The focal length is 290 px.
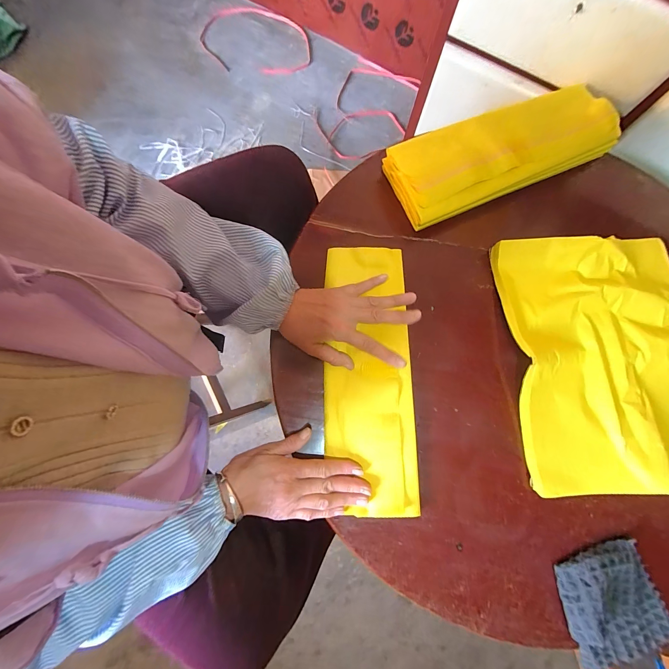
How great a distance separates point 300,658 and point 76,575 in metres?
0.947

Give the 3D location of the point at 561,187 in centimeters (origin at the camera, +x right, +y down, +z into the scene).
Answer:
(39.9, -25.7, 50.7)

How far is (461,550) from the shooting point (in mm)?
364

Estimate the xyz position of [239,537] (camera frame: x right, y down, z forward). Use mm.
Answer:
(-133, 284, 405)

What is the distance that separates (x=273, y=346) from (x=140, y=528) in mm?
223

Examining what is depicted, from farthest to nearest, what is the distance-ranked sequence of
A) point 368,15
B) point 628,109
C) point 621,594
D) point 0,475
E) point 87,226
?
1. point 368,15
2. point 628,109
3. point 621,594
4. point 87,226
5. point 0,475

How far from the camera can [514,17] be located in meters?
0.454

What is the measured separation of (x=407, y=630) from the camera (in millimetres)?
787

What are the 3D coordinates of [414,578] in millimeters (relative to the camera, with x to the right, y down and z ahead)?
(99, 301, 356)

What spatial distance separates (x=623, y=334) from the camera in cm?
40.1

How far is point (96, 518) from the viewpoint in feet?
0.618

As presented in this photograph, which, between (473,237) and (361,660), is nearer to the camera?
(473,237)

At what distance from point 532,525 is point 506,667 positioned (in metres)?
0.742

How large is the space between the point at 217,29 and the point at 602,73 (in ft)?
4.452

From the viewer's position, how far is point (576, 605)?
0.337 m

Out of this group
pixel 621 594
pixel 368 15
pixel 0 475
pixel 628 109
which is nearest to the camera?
pixel 0 475

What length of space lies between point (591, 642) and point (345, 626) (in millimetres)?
684

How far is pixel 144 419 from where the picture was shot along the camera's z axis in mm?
237

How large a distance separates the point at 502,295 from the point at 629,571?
0.371 m

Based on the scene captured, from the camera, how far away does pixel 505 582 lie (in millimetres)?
359

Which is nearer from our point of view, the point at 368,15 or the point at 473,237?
the point at 473,237

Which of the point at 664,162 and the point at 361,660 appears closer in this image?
the point at 664,162

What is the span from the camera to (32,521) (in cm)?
16.4
